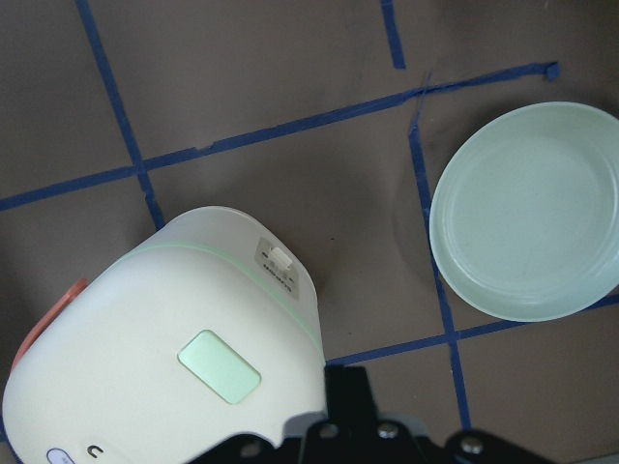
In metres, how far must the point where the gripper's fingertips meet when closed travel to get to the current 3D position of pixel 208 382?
0.12

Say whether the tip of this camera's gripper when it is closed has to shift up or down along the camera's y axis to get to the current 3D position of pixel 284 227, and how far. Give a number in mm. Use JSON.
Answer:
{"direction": "up", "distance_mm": 61}

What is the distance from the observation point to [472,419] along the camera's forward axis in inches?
18.75

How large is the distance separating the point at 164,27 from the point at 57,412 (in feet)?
0.97

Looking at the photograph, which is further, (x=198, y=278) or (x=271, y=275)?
(x=271, y=275)

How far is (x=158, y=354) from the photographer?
9.64 inches

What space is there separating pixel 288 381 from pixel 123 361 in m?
0.09

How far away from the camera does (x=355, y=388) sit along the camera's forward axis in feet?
0.46

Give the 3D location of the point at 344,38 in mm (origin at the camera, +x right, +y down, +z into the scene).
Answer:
(25, -159, 373)

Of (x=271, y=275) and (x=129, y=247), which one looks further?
(x=129, y=247)

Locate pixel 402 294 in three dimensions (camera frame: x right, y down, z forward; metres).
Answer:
(0.085, 0.064, 0.437)

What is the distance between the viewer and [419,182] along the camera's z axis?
40.7 centimetres

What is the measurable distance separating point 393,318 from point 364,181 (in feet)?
0.47

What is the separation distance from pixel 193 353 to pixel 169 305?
0.096 ft

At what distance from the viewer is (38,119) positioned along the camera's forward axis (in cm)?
38.6

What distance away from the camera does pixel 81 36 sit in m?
0.37

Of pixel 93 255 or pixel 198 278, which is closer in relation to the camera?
pixel 198 278

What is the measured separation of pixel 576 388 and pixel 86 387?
1.528 feet

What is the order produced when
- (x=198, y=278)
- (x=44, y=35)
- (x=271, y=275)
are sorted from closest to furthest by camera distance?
(x=198, y=278) → (x=271, y=275) → (x=44, y=35)

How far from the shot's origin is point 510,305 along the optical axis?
424 mm

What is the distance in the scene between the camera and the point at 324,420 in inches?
4.59

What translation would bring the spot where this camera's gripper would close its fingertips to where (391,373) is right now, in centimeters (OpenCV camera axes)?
(6.7, 8.9, 30.1)

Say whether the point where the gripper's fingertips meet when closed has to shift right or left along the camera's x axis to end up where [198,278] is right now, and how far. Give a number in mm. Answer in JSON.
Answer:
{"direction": "left", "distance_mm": 75}

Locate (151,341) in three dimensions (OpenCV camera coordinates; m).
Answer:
(-0.089, 0.062, 0.244)

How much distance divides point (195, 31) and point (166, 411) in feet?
0.96

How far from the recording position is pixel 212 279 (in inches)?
9.86

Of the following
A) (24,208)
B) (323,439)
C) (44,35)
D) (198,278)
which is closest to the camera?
(323,439)
